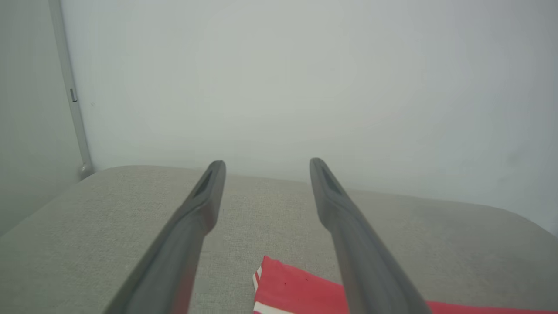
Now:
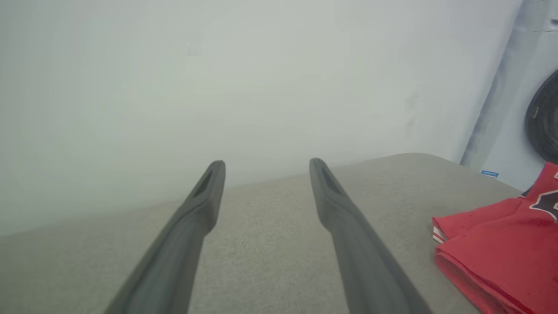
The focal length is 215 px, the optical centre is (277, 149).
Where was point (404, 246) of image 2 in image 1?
[474, 273]
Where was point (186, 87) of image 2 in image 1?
[309, 97]
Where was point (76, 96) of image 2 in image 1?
[235, 86]
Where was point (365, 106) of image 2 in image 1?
[461, 148]
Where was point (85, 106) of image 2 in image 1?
[238, 95]
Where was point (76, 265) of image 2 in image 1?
[225, 198]
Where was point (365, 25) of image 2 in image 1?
[482, 72]
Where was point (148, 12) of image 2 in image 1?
[301, 37]
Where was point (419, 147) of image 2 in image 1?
[511, 206]
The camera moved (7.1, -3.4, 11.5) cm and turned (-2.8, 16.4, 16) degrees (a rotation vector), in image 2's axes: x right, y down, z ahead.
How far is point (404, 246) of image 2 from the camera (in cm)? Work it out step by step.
Match in image 1: (474, 273)
Lens distortion: too large to triangulate
Estimated depth ~ 28.5 cm
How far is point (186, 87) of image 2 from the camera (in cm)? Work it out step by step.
Match in image 1: (309, 97)
Lens distortion: small
Without the rotation = (309, 97) rotated by (2.8, -16.4, -16) degrees = (230, 87)
Disparity in x = 230 - 186 = 44 px
Pixels from centre = 230 - 277 = -47 px
Depth = (focal length * move right - pixels from centre * move ahead) / disparity = (215 * 7.1 - (-47) * 11.5) / 44 = (1526.5 - (-540.5)) / 44 = 2067 / 44 = 47.0 cm
